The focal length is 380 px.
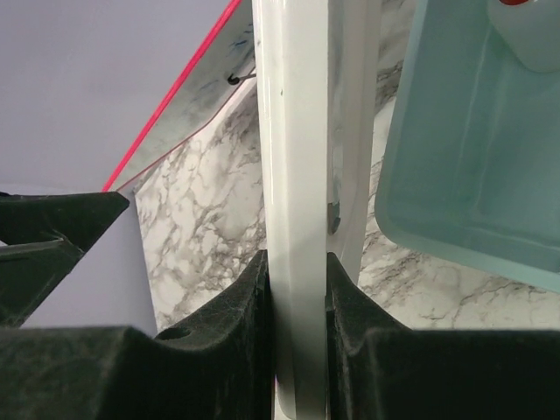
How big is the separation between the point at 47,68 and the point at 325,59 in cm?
71.5

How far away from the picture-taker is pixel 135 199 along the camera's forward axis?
102.9 centimetres

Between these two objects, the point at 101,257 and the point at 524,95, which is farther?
the point at 101,257

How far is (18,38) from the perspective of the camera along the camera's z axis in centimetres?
59.2

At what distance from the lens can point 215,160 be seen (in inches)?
28.97

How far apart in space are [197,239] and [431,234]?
1.821ft

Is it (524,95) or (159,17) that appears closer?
(524,95)

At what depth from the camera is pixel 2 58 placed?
61.4 centimetres

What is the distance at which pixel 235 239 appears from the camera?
67.3 centimetres

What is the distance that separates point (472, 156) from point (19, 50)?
66.1 cm

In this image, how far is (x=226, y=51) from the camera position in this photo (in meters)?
0.37

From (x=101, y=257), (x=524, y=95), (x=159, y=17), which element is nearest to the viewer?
(x=524, y=95)

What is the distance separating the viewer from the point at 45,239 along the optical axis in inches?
10.68

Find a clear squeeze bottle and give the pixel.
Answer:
(545, 31)

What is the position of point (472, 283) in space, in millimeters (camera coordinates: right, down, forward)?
(198, 75, 373)

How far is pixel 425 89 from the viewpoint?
29.4cm

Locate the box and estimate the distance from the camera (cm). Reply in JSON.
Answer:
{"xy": [465, 175], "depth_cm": 36.2}

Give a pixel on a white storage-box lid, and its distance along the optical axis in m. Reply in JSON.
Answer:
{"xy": [297, 132], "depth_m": 0.085}

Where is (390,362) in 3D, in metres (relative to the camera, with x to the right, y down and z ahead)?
(0.009, 0.013, 0.031)

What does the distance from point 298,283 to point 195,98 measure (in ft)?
1.25
